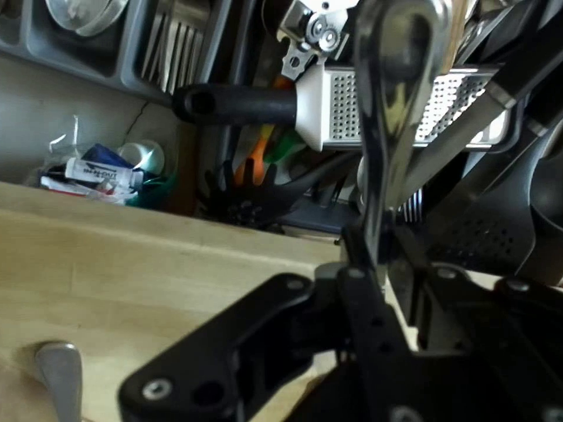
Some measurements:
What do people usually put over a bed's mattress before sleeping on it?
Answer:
A fitted sheet
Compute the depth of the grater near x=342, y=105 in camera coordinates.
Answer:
32.5 cm.
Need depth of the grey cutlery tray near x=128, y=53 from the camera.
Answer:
30.8 cm.
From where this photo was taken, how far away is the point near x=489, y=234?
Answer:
38.2 cm.
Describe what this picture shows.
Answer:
A black gripper holds a shiny metal utensil above an open drawer of kitchen tools beside a light wooden surface.
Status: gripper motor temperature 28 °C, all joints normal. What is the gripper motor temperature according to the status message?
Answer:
The gripper motor temperature is 28 °C.
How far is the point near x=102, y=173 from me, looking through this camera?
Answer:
34.4 cm.
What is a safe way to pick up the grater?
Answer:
Hold it by its black handle and keep fingers away from the sharp grating surface.
